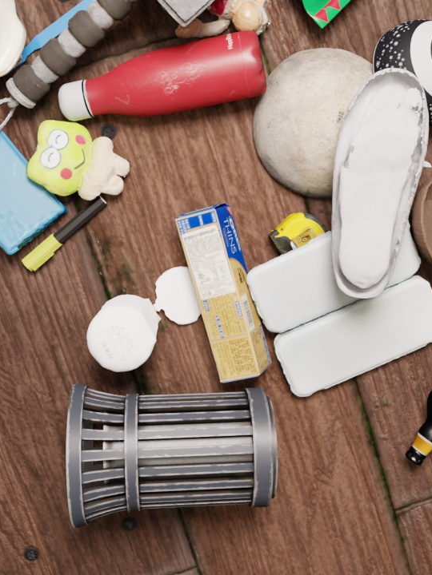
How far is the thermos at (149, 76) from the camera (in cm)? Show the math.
Edges: (58, 102), (263, 60)
Actual size across the line of sight ≈ 24.0 cm
Apparent size = sqrt((263 - 58)^2 + (102 - 60)^2) = 209 px
Focal length ≈ 730 px
Distance from the camera = focal length * actual size / apparent size = 730 * 24.0 / 209 = 83.8 cm
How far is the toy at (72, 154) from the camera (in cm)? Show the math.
Edges: (26, 166), (130, 166)
Actual size across the line of sight ≈ 12.1 cm
Apparent size = 130 - 26 = 104 px
Distance from the camera = focal length * actual size / apparent size = 730 * 12.1 / 104 = 84.9 cm
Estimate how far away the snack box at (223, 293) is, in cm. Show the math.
Edges: (201, 209), (246, 378)
Actual size across the line of sight ≈ 21.1 cm
Apparent size = sqrt((246 - 201)^2 + (378 - 209)^2) = 175 px
Distance from the camera = focal length * actual size / apparent size = 730 * 21.1 / 175 = 88.0 cm
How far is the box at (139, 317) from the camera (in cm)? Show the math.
Edges: (92, 357), (191, 278)
Actual size across the line of sight ≈ 14.9 cm
Apparent size = sqrt((191 - 92)^2 + (357 - 278)^2) = 127 px
Distance from the camera = focal length * actual size / apparent size = 730 * 14.9 / 127 = 85.6 cm
